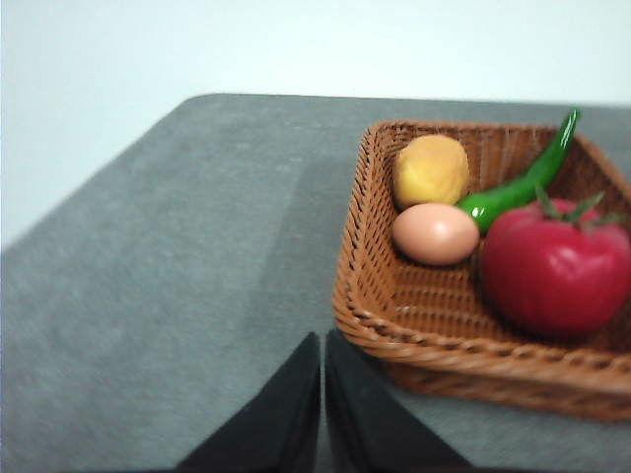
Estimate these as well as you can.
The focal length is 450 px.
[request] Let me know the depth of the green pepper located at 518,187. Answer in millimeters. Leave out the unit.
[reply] 365
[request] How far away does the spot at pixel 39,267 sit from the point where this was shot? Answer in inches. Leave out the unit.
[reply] 13.1
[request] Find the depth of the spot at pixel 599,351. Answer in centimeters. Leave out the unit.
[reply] 26.6
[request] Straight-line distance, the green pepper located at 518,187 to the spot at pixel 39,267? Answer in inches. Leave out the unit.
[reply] 14.8
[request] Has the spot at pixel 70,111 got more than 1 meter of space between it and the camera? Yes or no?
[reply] No
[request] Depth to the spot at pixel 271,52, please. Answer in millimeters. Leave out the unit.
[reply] 669
